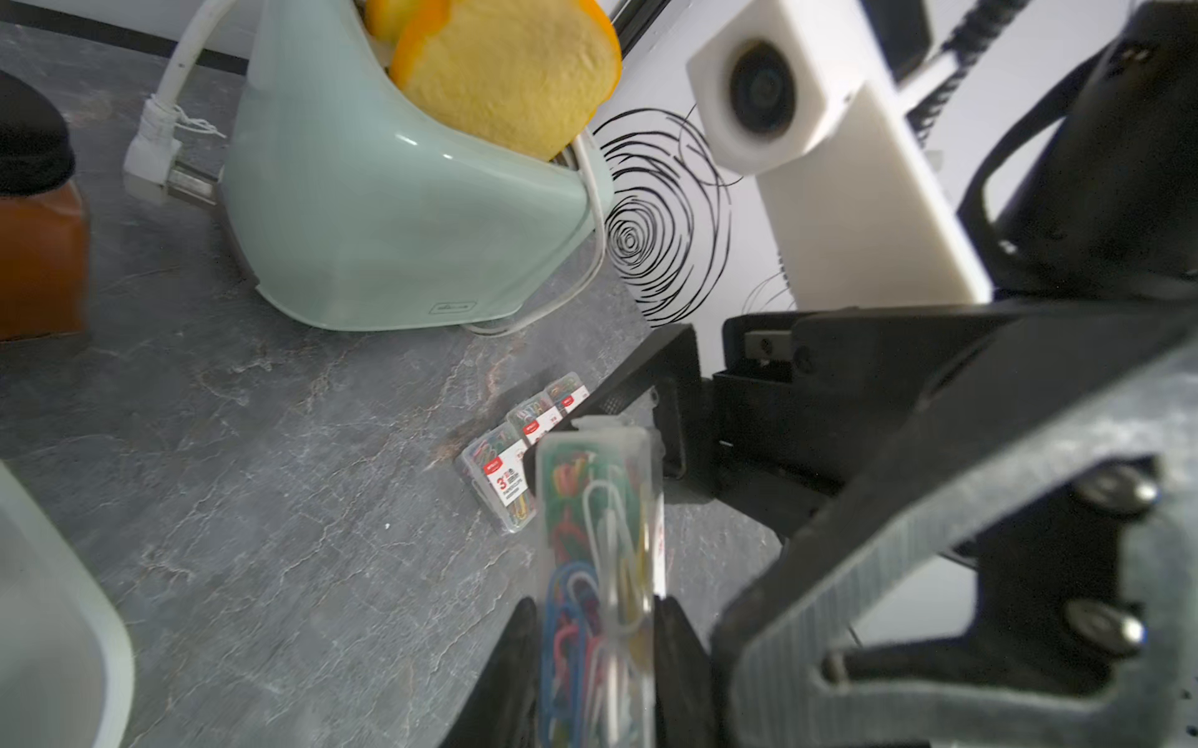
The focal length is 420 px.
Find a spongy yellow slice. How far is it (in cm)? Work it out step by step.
Pixel: (512, 71)
Edge pixels: (392, 80), (618, 80)
Size in the image = 618 - 392 = 226 px
Actual size ≈ 11.4 cm
Depth = focal length * actual size / size in the image = 420 * 11.4 / 226 = 21.2 cm
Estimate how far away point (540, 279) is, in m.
0.367
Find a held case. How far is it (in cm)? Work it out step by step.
Pixel: (599, 550)
Edge pixels: (548, 584), (655, 585)
Size in the image = sqrt((655 - 548)^2 + (585 - 584)^2) = 107 px
Actual size ≈ 2.1 cm
Depth = focal length * actual size / size in the image = 420 * 2.1 / 107 = 8.2 cm
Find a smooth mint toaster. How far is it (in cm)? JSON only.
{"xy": [388, 213], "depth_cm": 22.2}
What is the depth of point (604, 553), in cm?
8.0
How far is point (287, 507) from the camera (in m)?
0.234
